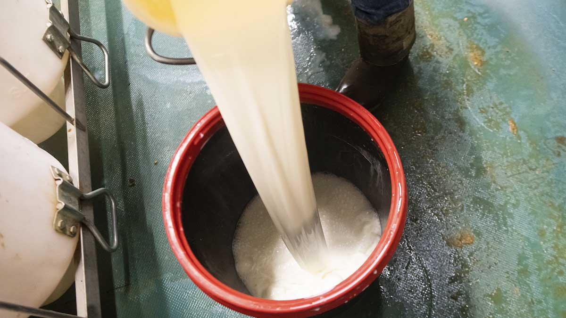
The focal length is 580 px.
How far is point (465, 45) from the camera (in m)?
1.228
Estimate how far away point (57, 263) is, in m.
0.908
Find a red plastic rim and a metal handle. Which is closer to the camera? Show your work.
Red plastic rim: pixel (295, 304), depth ≈ 77.0 cm
Metal handle: pixel (112, 220), depth ≈ 103.8 cm
Depths: 77.0 < 103.8
Closer to the camera: red plastic rim
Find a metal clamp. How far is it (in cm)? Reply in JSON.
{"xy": [73, 210], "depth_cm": 95.9}
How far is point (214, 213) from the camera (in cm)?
99.3
